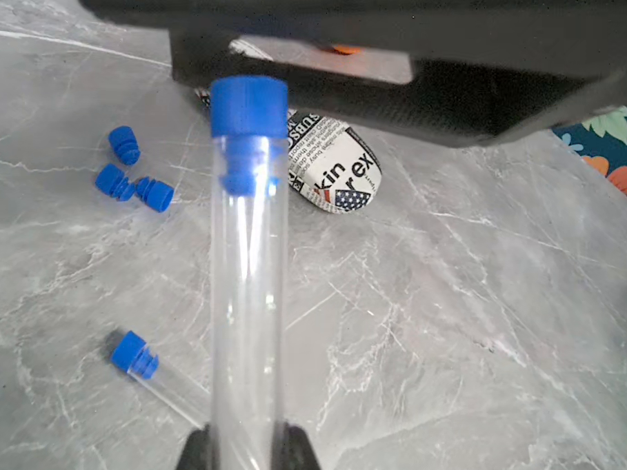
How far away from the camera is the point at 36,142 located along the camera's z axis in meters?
0.26

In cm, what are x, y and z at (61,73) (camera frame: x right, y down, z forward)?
(-17.3, -10.3, 29.0)

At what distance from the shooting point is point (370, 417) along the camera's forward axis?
0.871 feet

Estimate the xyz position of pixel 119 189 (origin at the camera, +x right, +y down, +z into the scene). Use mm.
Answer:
(-113, -25, 256)

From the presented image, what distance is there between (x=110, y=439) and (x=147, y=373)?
1.15 inches

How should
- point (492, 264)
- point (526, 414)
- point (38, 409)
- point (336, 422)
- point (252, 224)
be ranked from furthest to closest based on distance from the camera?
point (492, 264) → point (526, 414) → point (336, 422) → point (38, 409) → point (252, 224)

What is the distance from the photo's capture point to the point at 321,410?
0.838 ft

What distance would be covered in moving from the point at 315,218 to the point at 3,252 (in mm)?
188

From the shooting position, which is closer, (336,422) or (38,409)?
(38,409)

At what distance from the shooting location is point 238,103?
0.08m

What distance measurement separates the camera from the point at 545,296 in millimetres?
381

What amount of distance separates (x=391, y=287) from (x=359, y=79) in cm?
22.3

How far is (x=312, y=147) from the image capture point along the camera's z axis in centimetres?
30.5

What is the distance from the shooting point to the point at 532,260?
397 millimetres

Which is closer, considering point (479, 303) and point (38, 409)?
point (38, 409)

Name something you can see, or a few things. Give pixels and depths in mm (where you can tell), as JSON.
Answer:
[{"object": "newsprint-patterned can", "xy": [339, 173], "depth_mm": 305}, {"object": "test tube", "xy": [246, 291]}]

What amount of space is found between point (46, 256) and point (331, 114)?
0.619 feet

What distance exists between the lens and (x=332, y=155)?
30.7 centimetres
